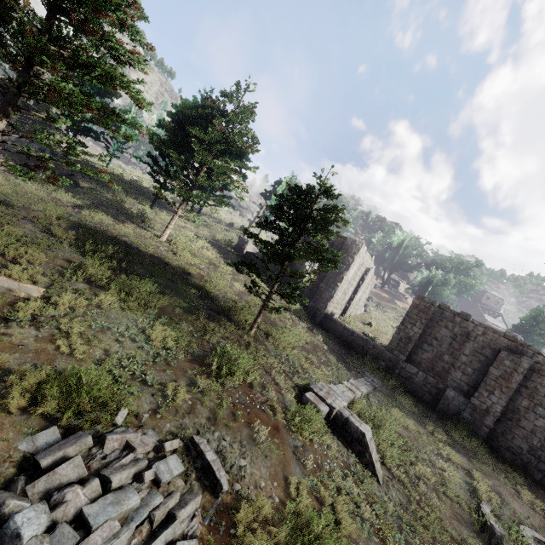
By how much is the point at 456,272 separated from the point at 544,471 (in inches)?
1831

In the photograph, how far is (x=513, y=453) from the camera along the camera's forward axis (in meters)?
14.1

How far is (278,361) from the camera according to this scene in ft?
38.0

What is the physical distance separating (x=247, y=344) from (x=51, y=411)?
23.1 feet

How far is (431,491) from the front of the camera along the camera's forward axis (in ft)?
31.4

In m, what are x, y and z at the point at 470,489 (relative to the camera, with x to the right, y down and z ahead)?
(7.79, 8.53, 10.73)

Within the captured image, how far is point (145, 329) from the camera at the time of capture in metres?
8.82

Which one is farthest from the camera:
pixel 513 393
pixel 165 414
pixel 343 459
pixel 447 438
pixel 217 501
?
pixel 513 393

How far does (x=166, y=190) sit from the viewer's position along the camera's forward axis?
24.8m

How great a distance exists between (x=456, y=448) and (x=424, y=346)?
18.8 ft

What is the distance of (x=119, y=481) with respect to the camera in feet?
14.6

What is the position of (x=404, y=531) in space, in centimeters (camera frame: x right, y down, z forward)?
(363, 716, 752)

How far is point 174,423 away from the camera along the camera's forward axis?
21.0ft

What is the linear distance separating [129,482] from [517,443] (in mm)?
18575

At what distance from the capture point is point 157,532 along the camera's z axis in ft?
14.0

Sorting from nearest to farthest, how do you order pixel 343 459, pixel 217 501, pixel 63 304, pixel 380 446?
pixel 217 501
pixel 63 304
pixel 343 459
pixel 380 446

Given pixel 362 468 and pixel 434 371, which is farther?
pixel 434 371

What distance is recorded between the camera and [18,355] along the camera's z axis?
5.82 m

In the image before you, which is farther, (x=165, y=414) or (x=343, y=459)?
(x=343, y=459)

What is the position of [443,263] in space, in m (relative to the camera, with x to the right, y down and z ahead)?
(33.91, -1.78, 54.12)

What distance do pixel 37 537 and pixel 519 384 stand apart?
19752 millimetres

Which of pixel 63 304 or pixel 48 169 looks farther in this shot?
pixel 48 169

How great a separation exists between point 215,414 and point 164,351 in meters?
2.54
